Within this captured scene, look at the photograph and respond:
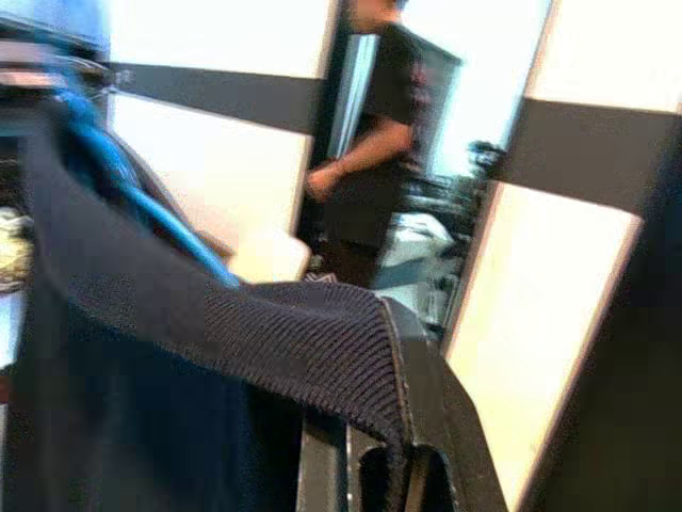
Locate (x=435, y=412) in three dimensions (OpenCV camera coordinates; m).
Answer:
(0.015, 0.025, 0.066)

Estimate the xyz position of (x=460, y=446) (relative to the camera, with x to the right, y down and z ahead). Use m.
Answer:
(0.018, 0.030, 0.065)

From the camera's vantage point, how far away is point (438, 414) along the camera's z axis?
0.217ft

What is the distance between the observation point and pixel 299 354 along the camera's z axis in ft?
0.226

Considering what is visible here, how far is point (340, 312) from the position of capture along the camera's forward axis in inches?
3.03

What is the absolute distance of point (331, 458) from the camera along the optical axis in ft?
0.211

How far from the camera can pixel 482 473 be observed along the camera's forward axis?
6.4 cm

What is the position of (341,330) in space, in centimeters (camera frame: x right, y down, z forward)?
(0.0, 1.3, 7.1)

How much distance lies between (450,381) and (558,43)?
1.125m

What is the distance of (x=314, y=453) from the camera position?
0.213 ft

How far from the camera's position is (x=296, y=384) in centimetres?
6.8

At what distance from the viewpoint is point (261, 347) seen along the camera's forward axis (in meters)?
0.070

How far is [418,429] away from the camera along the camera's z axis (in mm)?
63
